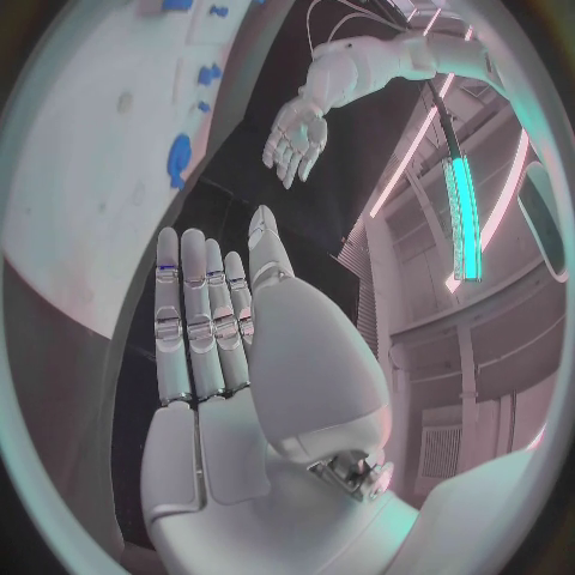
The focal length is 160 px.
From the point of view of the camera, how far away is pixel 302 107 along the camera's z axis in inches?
8.98
